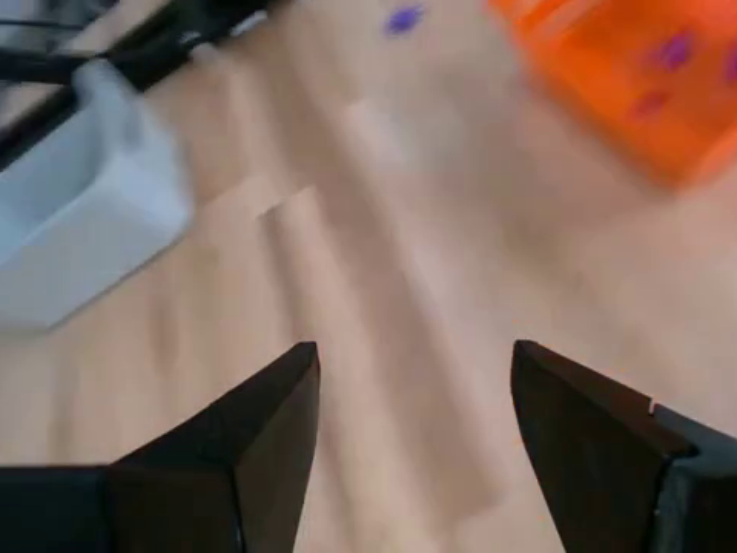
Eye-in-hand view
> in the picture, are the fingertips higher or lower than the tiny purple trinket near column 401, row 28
lower
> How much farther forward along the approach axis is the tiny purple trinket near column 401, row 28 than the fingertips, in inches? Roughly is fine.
12
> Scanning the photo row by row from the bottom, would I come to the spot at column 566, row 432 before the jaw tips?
yes
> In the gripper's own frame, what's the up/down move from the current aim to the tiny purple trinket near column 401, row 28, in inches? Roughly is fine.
up by 4
